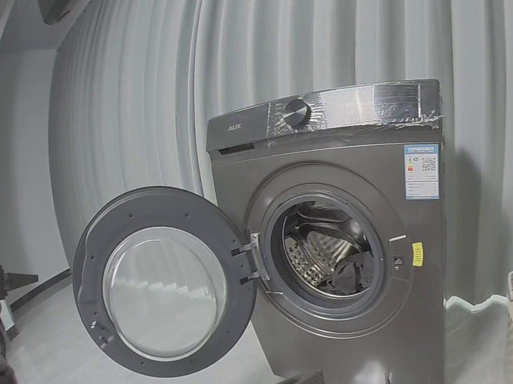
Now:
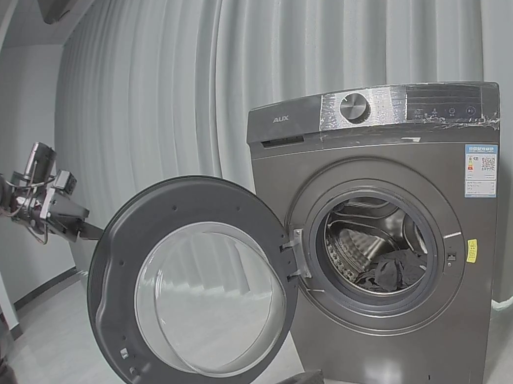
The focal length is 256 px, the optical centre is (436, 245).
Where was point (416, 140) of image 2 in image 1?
[357, 143]
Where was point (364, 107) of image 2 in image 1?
[305, 113]
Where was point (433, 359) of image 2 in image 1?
[390, 363]
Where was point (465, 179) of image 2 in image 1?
[405, 181]
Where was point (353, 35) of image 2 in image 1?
[323, 37]
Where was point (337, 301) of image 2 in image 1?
[294, 303]
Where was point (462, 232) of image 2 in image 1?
[407, 235]
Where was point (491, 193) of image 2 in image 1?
[433, 194]
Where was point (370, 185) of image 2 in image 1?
[316, 189]
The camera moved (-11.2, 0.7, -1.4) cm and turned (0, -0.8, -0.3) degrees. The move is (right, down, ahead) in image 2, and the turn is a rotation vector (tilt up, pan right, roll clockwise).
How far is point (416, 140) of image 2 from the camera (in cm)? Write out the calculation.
In image 1: (357, 143)
Lens distortion: too large to triangulate
Depth by eye ≈ 49.8 cm
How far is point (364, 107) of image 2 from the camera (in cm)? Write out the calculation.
In image 1: (305, 113)
Lens distortion: too large to triangulate
Depth by eye ≈ 46.8 cm
